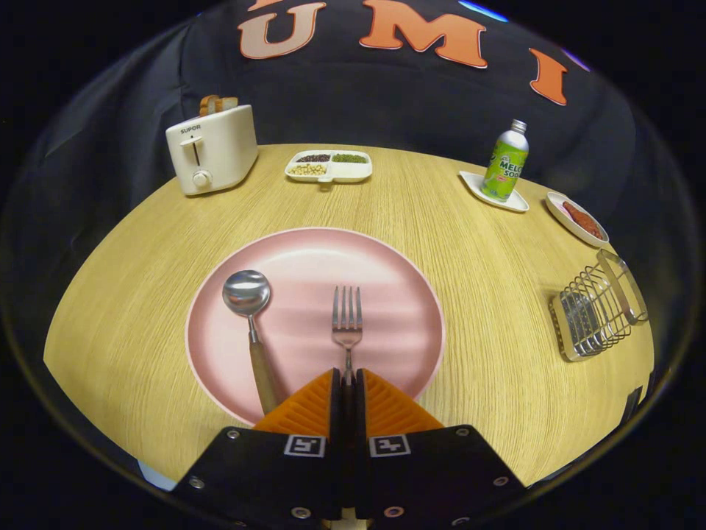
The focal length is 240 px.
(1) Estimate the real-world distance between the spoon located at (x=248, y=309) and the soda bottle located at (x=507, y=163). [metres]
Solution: 0.455 m
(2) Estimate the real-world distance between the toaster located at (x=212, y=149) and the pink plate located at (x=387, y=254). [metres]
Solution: 0.321 m
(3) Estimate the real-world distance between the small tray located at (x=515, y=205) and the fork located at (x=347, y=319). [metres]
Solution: 0.425 m
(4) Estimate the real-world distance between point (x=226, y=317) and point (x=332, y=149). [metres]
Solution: 0.534 m
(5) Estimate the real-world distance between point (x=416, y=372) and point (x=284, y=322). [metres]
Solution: 0.112 m
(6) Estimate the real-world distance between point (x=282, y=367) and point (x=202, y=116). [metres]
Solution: 0.449 m
